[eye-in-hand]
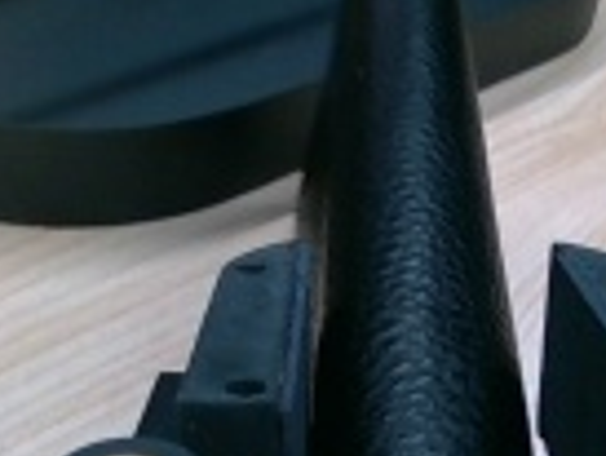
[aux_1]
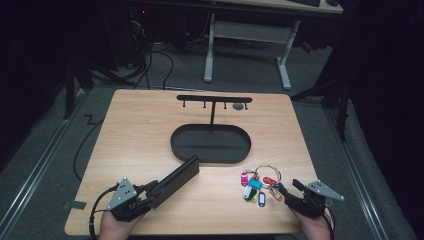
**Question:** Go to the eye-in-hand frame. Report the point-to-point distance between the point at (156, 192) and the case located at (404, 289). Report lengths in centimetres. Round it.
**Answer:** 16 centimeters.

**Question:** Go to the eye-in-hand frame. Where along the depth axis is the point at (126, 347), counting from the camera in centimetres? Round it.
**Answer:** 22 centimeters.

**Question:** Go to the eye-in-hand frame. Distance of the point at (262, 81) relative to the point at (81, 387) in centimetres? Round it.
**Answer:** 14 centimeters.

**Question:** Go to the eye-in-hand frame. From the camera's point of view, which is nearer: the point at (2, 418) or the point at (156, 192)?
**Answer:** The point at (2, 418).

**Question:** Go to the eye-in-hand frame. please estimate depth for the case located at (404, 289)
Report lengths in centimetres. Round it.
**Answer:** 11 centimeters.

